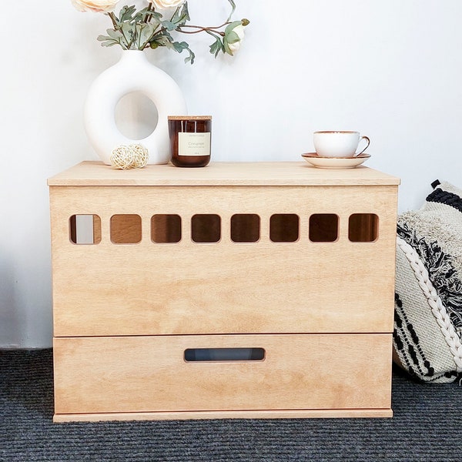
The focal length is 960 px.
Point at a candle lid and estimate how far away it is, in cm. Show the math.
Location: (189, 118)
Edge pixels: (168, 118), (211, 117)
Apparent size = sqrt((211 - 168)**2 + (118 - 117)**2) = 43 px
True size ~ 8.7 cm
Depth = focal length * true size / apparent size = 960 * 8.7 / 43 = 194.2 cm
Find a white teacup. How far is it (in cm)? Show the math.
Location: (338, 143)
Edge pixels: (314, 143), (368, 144)
Apparent size = sqrt((368 - 314)**2 + (144 - 143)**2) = 54 px
True size ~ 11.0 cm
Depth = focal length * true size / apparent size = 960 * 11.0 / 54 = 195.6 cm
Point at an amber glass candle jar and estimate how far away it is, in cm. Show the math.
Location: (190, 140)
Edge pixels: (189, 115), (192, 166)
Apparent size = sqrt((192 - 189)**2 + (166 - 115)**2) = 51 px
True size ~ 10.3 cm
Depth = focal length * true size / apparent size = 960 * 10.3 / 51 = 193.9 cm
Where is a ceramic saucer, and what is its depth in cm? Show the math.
Location: (335, 161)
Edge pixels: (302, 156), (365, 161)
Apparent size = sqrt((365 - 302)**2 + (161 - 156)**2) = 63 px
True size ~ 12.9 cm
Depth = focal length * true size / apparent size = 960 * 12.9 / 63 = 196.6 cm
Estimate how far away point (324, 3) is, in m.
2.183
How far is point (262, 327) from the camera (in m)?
1.851
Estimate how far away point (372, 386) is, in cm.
187.5
